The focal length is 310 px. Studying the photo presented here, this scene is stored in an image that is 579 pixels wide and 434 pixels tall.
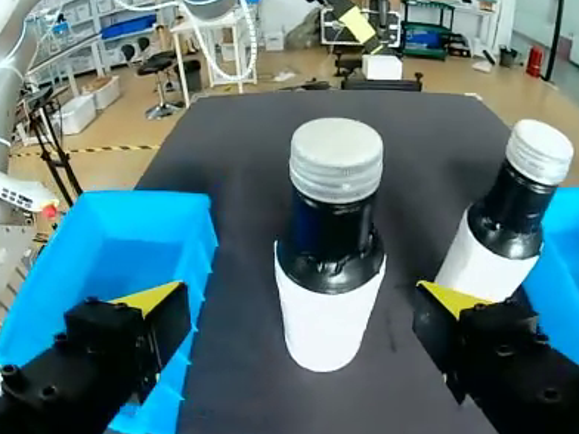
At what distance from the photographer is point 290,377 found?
0.238 metres

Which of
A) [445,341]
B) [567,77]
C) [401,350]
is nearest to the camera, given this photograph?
[445,341]

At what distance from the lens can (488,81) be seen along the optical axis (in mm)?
2750

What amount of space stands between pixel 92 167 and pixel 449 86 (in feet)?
10.615

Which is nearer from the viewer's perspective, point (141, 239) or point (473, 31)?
point (141, 239)

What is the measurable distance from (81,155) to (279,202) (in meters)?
2.338

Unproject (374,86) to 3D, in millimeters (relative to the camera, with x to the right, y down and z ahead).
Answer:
(660, -1019, 2234)

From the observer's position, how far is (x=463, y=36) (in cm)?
337.4

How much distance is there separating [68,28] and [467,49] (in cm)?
495.5

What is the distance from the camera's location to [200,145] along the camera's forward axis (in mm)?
509

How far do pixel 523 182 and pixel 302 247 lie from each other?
124 mm

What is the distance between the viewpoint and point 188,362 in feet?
0.795

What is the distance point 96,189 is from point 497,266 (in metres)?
2.066

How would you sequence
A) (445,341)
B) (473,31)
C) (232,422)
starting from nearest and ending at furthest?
1. (445,341)
2. (232,422)
3. (473,31)

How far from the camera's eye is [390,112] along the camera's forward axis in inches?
22.12

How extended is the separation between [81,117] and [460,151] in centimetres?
299.0

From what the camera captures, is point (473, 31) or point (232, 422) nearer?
point (232, 422)

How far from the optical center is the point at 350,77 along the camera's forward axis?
2.311 m

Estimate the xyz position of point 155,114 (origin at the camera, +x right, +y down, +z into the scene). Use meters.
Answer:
(-1.151, -0.835, 2.381)

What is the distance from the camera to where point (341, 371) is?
0.238 metres

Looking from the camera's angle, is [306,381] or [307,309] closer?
[307,309]

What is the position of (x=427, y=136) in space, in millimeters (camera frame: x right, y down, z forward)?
(240, -137, 495)

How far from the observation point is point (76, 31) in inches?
129.94
